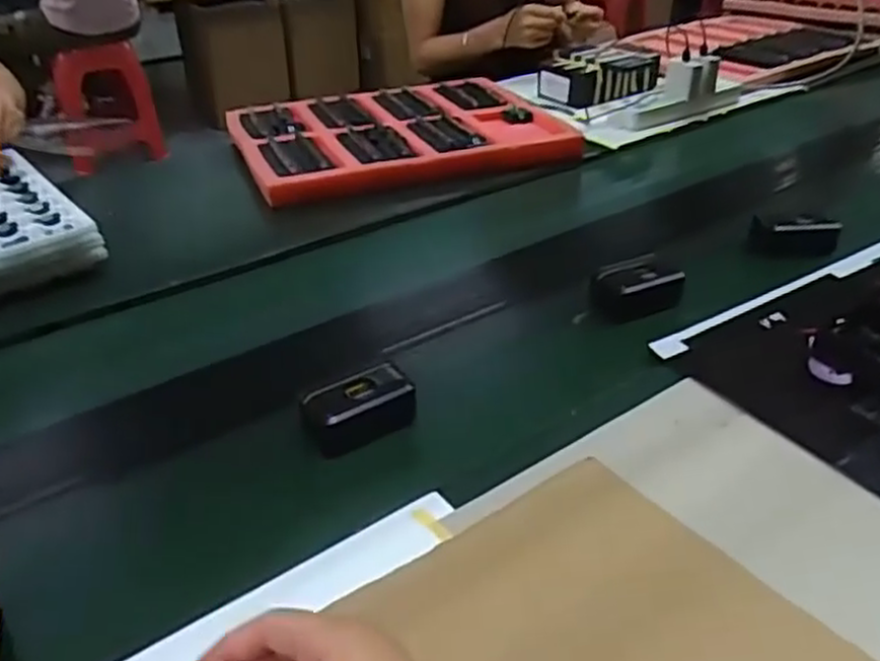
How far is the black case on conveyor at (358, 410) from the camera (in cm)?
59.7
